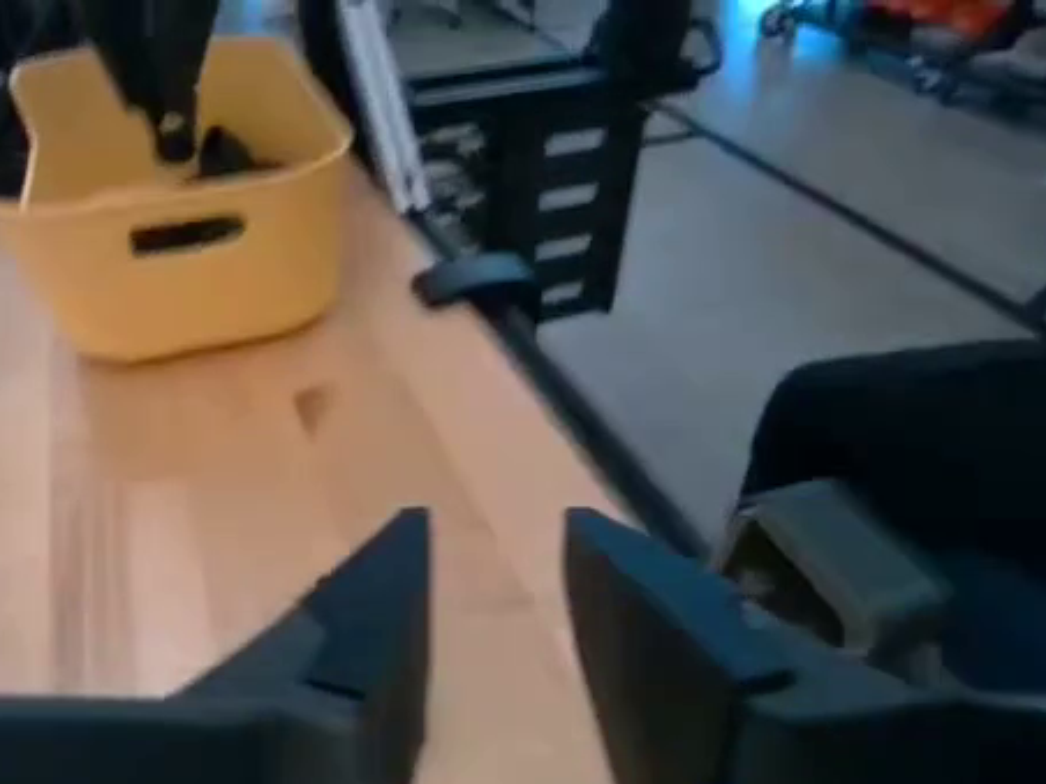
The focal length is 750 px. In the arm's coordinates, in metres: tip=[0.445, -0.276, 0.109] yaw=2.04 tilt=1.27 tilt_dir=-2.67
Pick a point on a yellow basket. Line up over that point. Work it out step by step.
Yellow basket: at (167, 220)
Going straight down, the gripper lands: below the picture
Offset right in the picture ≈ -0.107 m
Offset up in the picture ≈ 0.188 m
Picture right, in the arm's axes = (cos(yaw), sin(yaw)) = (cos(2.04), sin(2.04)) = (-0.452, 0.892)
Picture up, in the arm's axes = (-sin(yaw), cos(yaw)) = (-0.892, -0.452)
Move = offset right × picture right + offset up × picture up = -0.107 × (-0.452, 0.892) + 0.188 × (-0.892, -0.452) = (-0.119, -0.180) m
New position = tip + move = (0.445, -0.276) + (-0.119, -0.180) = (0.326, -0.456) m
Distance to move = √((-0.119)² + (-0.180)²) = 0.216 m
Lined up already (within 0.02 m)? 0.216 ≥ 0.02, so no
